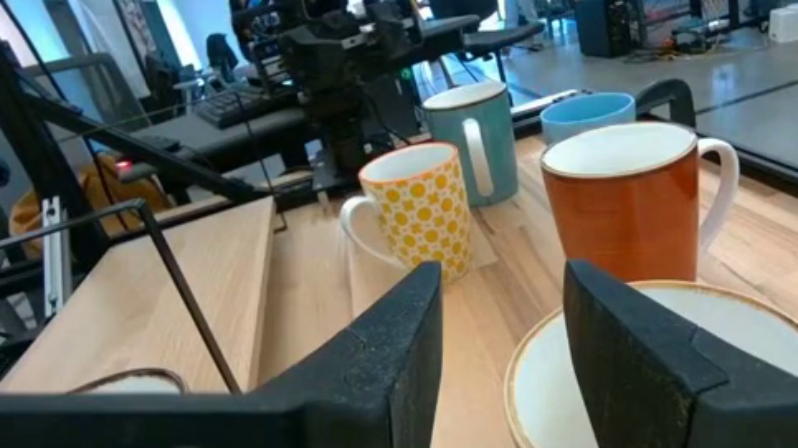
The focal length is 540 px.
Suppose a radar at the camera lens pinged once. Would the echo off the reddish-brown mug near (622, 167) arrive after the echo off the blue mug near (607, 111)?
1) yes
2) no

2)

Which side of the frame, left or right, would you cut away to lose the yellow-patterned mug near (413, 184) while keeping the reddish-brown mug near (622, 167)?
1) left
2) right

1)

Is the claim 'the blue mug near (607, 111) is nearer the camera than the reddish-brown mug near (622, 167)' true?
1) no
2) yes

1)

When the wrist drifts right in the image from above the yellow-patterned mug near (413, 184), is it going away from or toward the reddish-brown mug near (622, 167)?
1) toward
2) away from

1)

